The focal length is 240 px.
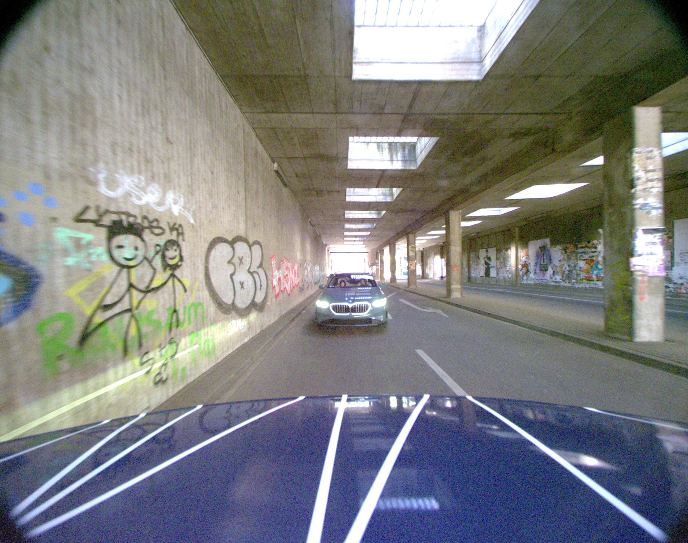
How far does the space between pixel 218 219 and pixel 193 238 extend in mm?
851

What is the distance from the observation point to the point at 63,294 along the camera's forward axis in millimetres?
1836

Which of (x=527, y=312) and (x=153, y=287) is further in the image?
(x=527, y=312)

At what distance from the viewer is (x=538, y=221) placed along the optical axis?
637 inches

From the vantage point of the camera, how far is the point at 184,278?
3243 mm

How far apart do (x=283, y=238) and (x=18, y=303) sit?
7389 millimetres

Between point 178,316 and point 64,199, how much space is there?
1667 mm

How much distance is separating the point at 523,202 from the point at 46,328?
51.8 ft

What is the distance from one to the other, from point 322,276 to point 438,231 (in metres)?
11.7

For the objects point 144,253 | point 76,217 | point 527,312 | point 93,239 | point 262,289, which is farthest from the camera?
point 527,312

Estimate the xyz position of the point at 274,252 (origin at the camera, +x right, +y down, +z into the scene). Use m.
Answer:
(-2.20, -0.68, 7.54)

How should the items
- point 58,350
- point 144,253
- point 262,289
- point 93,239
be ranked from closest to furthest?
point 58,350 < point 93,239 < point 144,253 < point 262,289

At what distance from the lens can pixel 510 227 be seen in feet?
61.7

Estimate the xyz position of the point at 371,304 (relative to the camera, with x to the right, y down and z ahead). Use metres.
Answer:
(0.65, 0.74, 5.97)

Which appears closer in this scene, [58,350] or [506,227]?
[58,350]

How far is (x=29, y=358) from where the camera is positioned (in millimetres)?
1632

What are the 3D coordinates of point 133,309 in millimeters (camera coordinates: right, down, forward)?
(-2141, 352, 2445)

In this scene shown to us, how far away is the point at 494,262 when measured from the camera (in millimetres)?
21365

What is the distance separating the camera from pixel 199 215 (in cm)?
363

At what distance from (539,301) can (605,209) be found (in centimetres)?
850

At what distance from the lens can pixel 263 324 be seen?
6.26 metres

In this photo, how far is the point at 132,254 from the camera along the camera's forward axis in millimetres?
2460

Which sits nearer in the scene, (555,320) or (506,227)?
(555,320)
